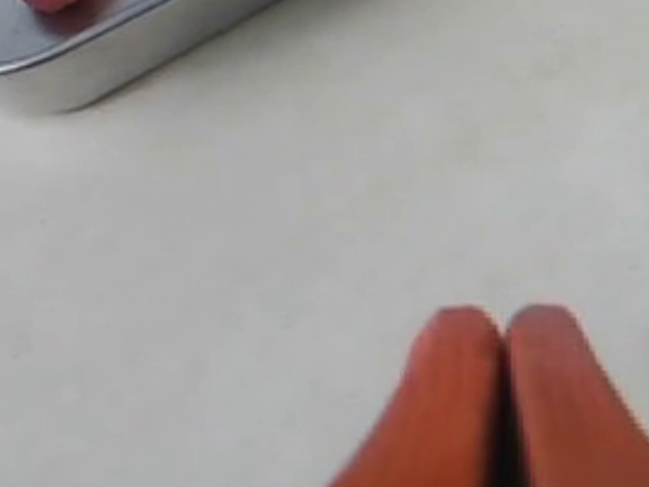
Input: ok so point [526, 451] and point [393, 64], which one is further away from the camera in this shot
Output: Point [393, 64]
Input: If I'm looking through this camera, how far away is point [44, 345]? (Unit: centimeters)
Output: 35.1 cm
Input: Which would the camera see as farther away: point [194, 25] or point [359, 485]?
Output: Point [194, 25]
